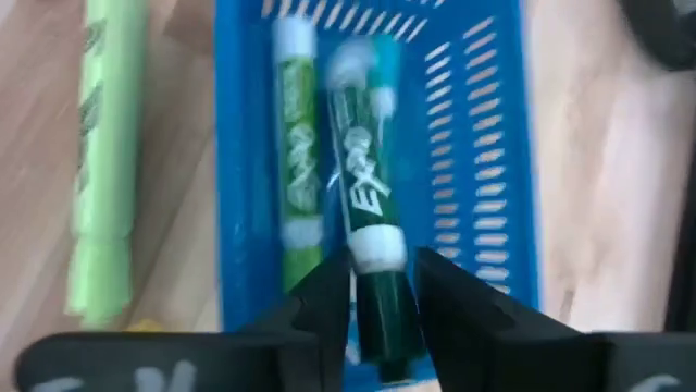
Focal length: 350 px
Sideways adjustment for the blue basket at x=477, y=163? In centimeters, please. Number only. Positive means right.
+4.6
